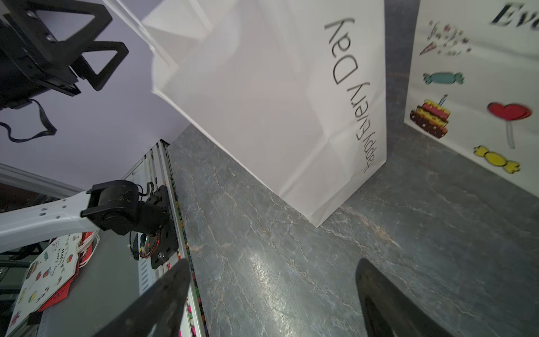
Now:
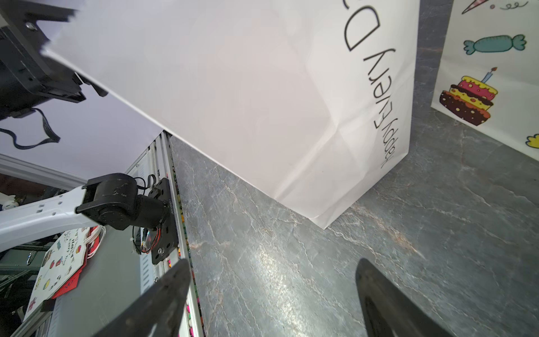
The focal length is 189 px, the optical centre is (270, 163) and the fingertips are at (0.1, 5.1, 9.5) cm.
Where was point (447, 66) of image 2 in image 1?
[413, 91]
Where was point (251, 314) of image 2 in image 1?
[252, 307]
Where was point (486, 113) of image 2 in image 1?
[444, 128]
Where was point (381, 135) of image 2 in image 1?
[363, 145]
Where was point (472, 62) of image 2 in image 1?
[430, 89]
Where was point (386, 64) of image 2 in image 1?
[364, 93]
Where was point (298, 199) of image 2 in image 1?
[297, 196]
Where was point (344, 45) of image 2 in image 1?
[333, 80]
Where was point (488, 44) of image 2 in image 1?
[439, 77]
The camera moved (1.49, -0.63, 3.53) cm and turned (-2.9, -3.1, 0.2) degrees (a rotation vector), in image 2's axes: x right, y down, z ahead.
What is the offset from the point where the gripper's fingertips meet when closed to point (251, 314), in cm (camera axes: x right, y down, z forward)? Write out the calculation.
Same point in image 1: (252, 307)
Lens distortion: small
Corrected for the turn = (252, 307) rotated by (2.9, 3.1, -0.2) degrees = (263, 292)
Disparity in y = 292 - 314 = -22 px
Pixels from centre = 292 - 163 = 129 px
Depth = (focal length * move down - pixels from centre * move ahead) / disparity = (189 * (-0.63) - 129 * 3.53) / (-22) = (-119.07 - 455.37) / (-22) = -574.44 / (-22) = 26.1 cm
Right of the camera ≈ -2.7 cm
Down from the camera ≈ 19.4 cm
From the fingertips = (right, down, depth) - fingertips = (-2.7, 19.4, 26.1) - (0.1, 5.1, 9.5) = (-2.8, 14.3, 16.6) cm
Between the fingers? no
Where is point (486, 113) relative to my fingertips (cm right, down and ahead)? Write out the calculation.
Same point in image 1: (444, 128)
Lens distortion: small
Corrected for the turn = (444, 128) rotated by (2.9, 3.1, -0.2) degrees = (466, 115)
Disparity in x = 466 - 486 = -20 px
Pixels from centre = 466 - 270 = 196 px
Depth = (focal length * move right - pixels from centre * move ahead) / disparity = (189 * 1.49 - 196 * 3.53) / (-20) = (281.61 - 691.88) / (-20) = -410.27 / (-20) = 20.5 cm
Right of the camera ≈ 23.5 cm
Down from the camera ≈ -5.1 cm
From the fingertips = (right, down, depth) - fingertips = (23.5, -5.1, 20.5) - (0.1, 5.1, 9.5) = (23.4, -10.2, 11.0) cm
Between the fingers? no
